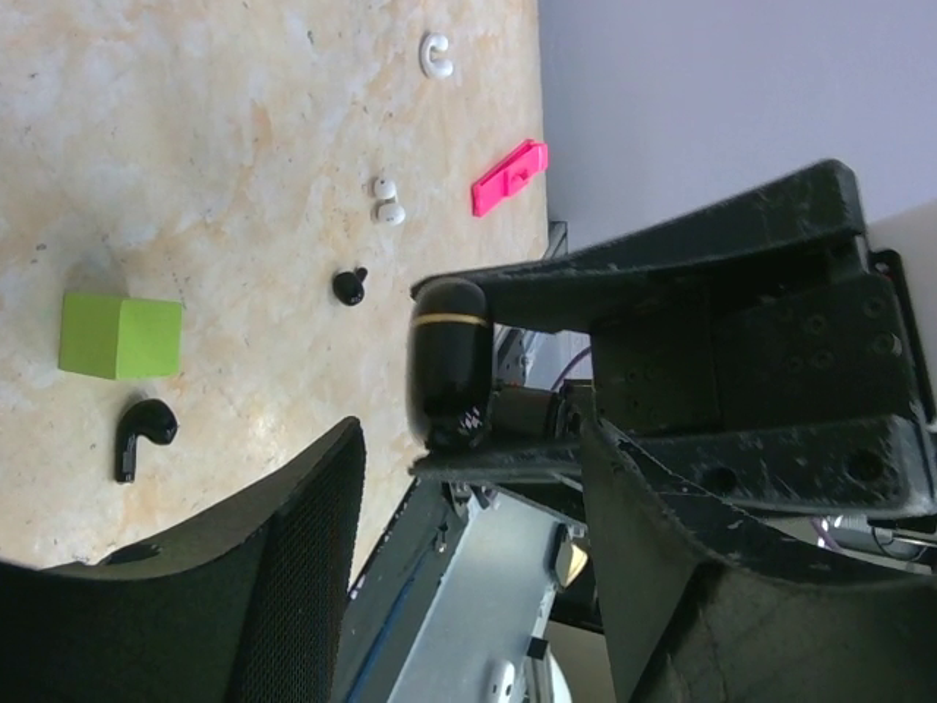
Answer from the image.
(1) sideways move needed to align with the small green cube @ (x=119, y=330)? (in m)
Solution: 0.11 m to the left.
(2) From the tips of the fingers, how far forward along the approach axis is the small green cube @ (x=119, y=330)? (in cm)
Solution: About 5 cm.
